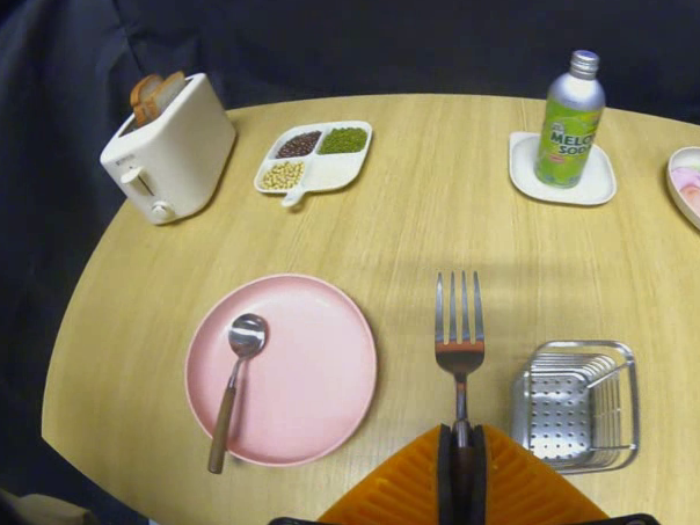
Input: Could you tell me how far apart the round wooden table near (430,226) and the spot at (257,493) really are?
Output: About 14.8 in.
Input: Please tell me the depth of the spot at (551,425) as seen from the camera.
Output: About 10.1 in.
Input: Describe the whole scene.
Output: A light wooden table with a curved edge stands against dark fabric, and a gripper with orange fingers holds a fork over it. On the table are a white toaster with bread, a divided dish of beans, a pink plate with a spoon, a metal wire basket and a bottle on a small white plate. Part of another dish with pink contents shows at the right edge.
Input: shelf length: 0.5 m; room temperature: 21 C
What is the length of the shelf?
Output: The shelf is 0.5 m long.
Input: Is the spot at (611,500) nearer to the camera than the spot at (401,70), or the other way round?
Output: The spot at (611,500).
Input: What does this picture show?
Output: A gripper holds a fork above a light wooden table set with a plate, a toaster, a bottle and other kitchen items.
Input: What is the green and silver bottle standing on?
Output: It is standing on a small white plate.
